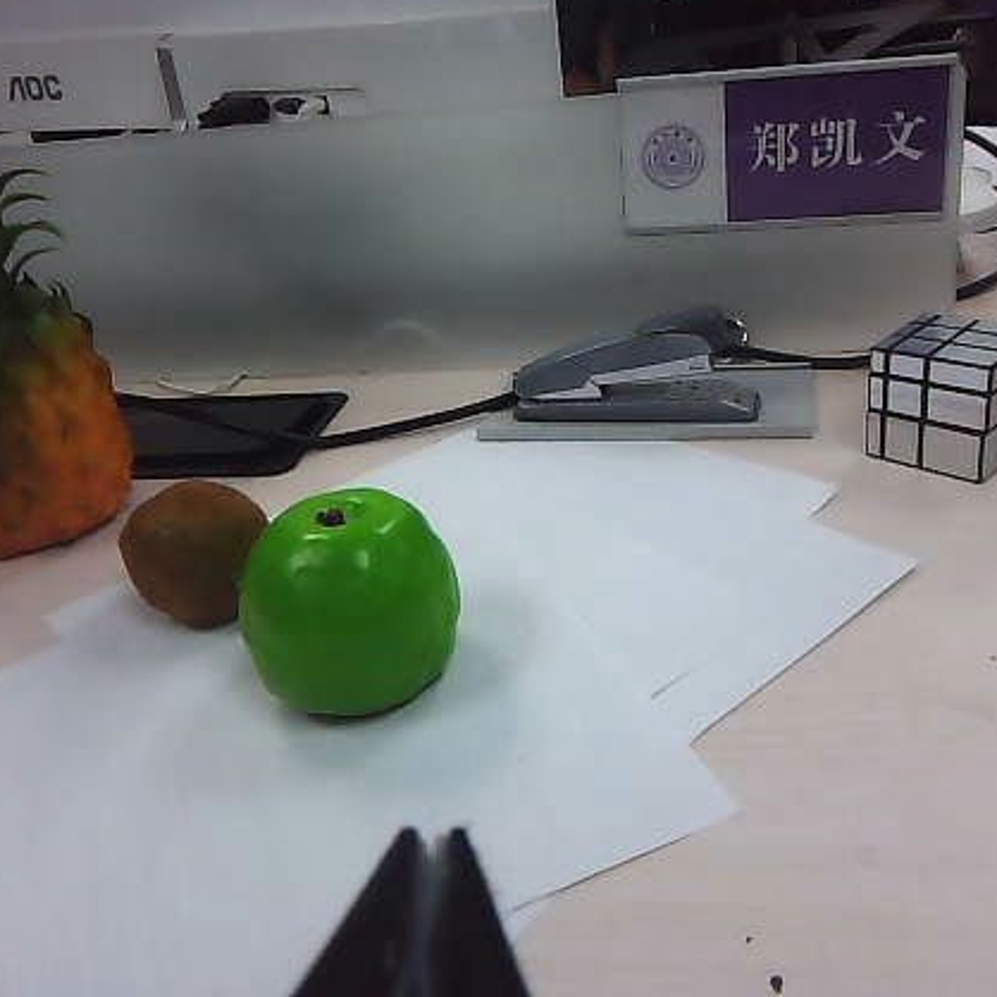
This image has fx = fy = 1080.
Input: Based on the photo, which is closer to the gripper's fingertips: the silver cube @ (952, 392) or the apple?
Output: The apple.
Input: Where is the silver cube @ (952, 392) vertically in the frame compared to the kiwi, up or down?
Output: Up.
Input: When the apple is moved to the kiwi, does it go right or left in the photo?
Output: Left.
